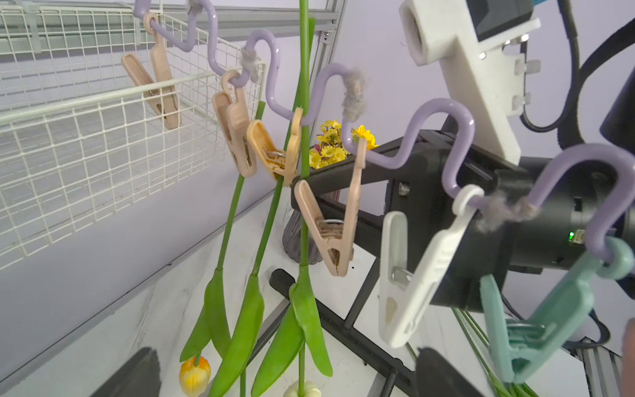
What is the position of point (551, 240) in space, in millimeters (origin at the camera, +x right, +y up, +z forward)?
(110, -18, 155)

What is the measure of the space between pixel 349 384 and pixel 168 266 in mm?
371

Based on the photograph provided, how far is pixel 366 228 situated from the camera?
181 millimetres

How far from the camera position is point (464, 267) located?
0.144 m

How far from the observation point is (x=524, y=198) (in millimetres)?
125

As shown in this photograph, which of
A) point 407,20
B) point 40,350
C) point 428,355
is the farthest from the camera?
point 40,350

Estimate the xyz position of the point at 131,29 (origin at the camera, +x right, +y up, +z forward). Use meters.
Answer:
(-0.186, 0.158, 0.284)

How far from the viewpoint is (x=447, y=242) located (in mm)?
131

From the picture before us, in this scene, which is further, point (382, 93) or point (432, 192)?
point (382, 93)

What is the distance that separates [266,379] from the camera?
24.4 cm

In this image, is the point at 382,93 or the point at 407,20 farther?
the point at 382,93

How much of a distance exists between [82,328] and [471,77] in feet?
1.828

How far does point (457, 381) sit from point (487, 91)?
0.372 feet

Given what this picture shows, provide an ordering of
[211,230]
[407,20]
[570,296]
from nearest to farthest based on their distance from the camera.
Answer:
1. [570,296]
2. [407,20]
3. [211,230]

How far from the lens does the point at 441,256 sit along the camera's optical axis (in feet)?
0.433

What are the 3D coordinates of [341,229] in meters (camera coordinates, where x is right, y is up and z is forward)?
(0.012, -0.016, 0.173)

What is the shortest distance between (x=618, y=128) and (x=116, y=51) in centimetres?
40.0

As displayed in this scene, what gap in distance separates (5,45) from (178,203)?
323mm

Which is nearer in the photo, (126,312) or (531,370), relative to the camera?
(531,370)

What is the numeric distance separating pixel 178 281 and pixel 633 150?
21.93 inches

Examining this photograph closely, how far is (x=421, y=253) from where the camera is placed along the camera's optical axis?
0.540 ft

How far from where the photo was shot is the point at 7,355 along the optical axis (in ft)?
1.156

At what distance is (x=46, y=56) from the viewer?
249 mm
